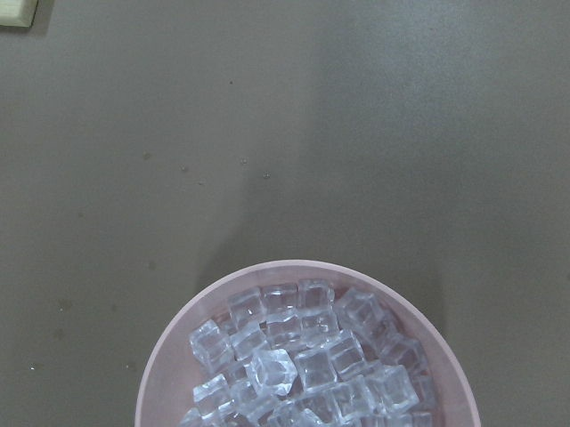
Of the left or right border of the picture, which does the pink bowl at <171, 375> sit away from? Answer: right
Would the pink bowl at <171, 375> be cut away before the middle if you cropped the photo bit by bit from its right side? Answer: no
